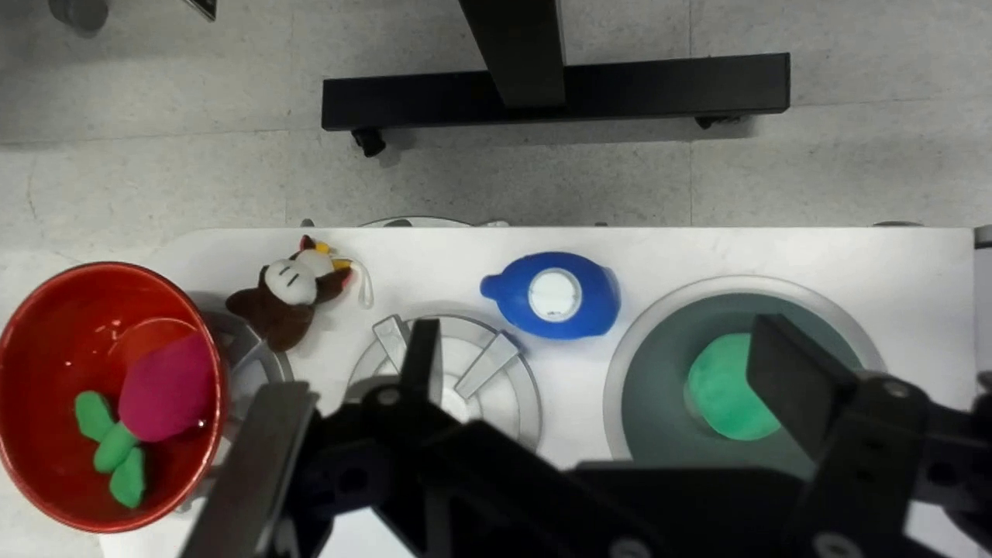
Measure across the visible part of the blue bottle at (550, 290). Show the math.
True span ≈ 4.4 cm
Edges: (550, 252), (550, 338)
Apparent span = 338 − 252 = 86 px
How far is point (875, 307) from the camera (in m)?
0.344
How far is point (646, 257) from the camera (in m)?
0.370
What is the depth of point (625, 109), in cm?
74.3
